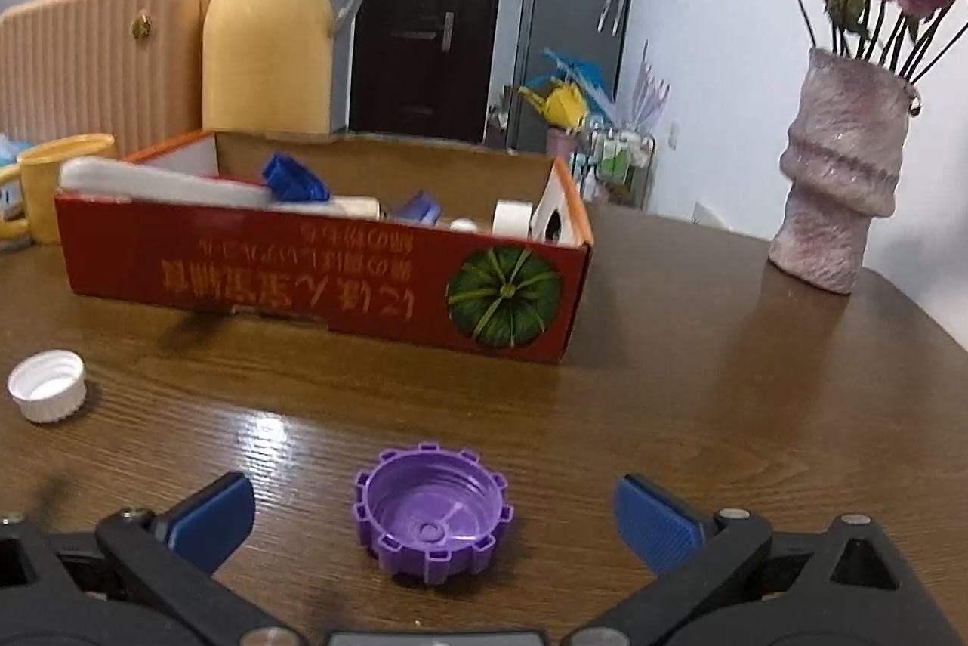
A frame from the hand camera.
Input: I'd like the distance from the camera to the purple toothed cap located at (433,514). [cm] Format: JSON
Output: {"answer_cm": 19.6}
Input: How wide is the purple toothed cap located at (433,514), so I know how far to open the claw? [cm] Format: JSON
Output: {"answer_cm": 5.1}
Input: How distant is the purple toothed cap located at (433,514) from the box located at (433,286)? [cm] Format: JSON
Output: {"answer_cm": 12.9}
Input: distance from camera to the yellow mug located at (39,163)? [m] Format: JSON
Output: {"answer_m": 0.360}
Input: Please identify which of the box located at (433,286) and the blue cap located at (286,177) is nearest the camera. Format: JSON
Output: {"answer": "box"}
